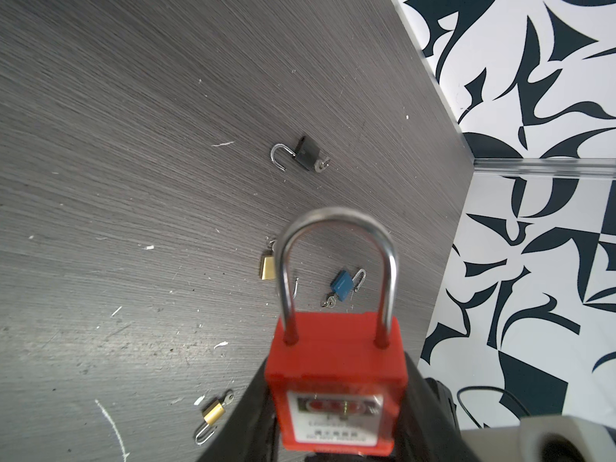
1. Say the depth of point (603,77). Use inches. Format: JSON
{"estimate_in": 15.7}
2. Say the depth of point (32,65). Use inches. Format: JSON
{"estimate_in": 7.7}
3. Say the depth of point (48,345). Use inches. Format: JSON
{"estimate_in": 9.1}
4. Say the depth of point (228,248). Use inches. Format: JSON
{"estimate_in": 12.0}
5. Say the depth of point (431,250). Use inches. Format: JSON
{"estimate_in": 25.1}
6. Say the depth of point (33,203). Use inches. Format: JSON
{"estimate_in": 8.2}
